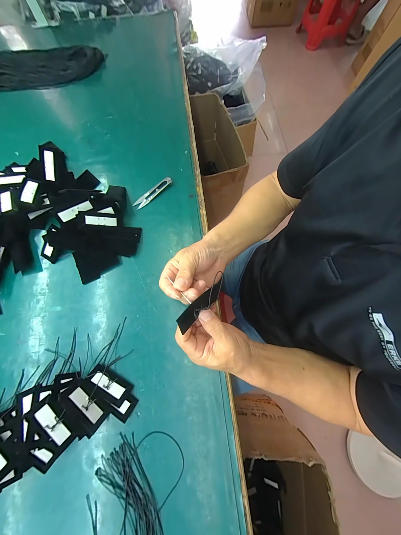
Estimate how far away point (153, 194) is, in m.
0.410
